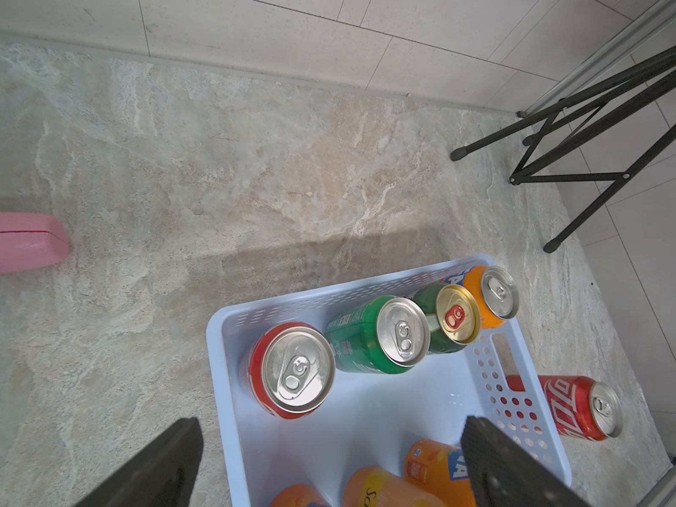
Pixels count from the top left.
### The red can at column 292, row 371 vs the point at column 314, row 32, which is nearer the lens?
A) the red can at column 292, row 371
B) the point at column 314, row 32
A

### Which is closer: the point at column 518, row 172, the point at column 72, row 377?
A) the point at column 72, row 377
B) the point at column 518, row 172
A

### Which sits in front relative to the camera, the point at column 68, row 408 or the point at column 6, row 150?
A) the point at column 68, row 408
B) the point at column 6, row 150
A

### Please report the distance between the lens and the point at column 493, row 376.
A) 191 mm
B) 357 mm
B

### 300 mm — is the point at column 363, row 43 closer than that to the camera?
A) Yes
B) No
B

